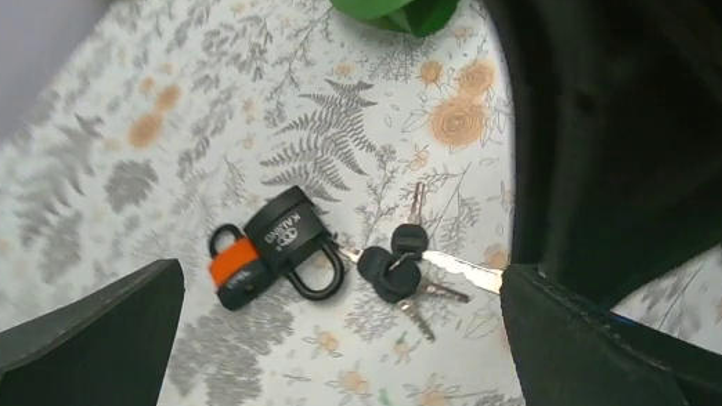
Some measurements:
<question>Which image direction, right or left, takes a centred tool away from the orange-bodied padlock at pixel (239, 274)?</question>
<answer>right</answer>
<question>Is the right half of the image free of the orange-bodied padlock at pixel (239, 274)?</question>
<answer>yes</answer>
